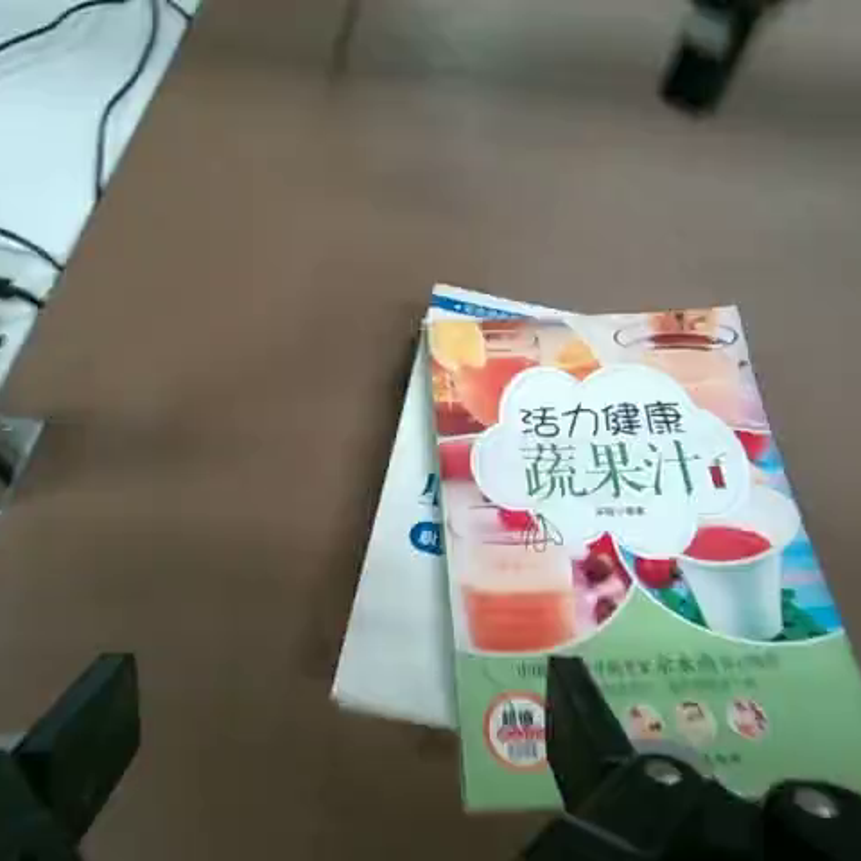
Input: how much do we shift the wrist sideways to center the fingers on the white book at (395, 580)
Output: Right by 1.0 centimeters
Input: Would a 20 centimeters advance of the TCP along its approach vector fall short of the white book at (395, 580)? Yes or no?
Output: No
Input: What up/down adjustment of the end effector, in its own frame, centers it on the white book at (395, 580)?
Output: Down by 3.7 centimeters
